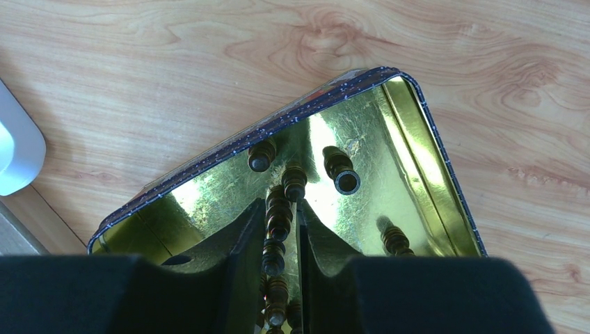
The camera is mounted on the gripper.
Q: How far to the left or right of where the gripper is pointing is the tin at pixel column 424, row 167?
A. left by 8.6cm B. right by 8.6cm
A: B
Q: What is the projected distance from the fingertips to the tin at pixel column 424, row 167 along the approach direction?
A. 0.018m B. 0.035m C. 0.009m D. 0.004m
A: B
